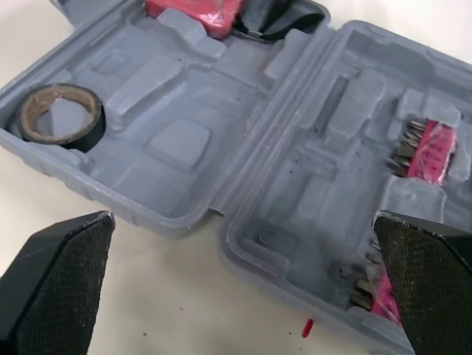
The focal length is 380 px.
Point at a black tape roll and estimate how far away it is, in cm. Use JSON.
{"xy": [39, 100], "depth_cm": 20.1}
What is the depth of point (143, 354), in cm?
15.0
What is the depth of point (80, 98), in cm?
20.5
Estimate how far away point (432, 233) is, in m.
0.076
